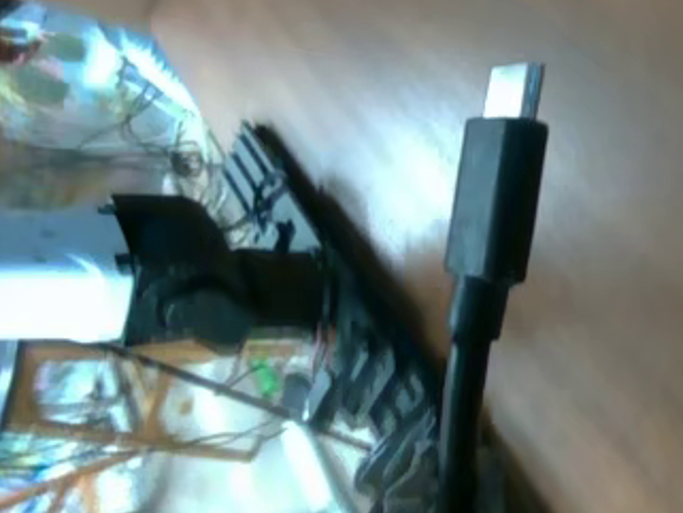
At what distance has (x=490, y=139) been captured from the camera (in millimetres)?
93

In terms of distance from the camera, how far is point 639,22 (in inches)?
13.09

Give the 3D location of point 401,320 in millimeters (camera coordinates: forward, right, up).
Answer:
(466, 42, -43)

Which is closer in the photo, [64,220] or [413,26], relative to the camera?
[64,220]

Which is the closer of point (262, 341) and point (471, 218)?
point (471, 218)

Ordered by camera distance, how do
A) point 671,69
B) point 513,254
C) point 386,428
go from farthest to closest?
point 386,428
point 671,69
point 513,254

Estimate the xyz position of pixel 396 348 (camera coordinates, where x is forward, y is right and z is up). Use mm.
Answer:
(438, 36, -57)

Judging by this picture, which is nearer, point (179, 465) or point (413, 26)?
point (413, 26)

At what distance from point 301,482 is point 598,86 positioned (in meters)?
1.923

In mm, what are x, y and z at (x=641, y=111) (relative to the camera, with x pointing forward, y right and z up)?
(330, 153, 74)

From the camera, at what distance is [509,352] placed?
0.395 meters

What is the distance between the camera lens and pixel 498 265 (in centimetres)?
9.3

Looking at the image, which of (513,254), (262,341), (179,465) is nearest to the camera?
(513,254)

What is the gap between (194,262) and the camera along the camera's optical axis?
0.413 metres

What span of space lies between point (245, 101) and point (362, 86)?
7.35 inches

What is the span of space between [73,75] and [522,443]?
2.352 meters

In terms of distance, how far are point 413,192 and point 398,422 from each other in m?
0.153

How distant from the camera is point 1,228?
0.385 m

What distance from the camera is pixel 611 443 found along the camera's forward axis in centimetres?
33.7

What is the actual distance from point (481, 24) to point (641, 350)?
0.227 m

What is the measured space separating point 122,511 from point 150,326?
2968 millimetres

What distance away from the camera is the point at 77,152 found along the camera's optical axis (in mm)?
2551

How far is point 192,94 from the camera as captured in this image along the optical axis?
30.68 inches
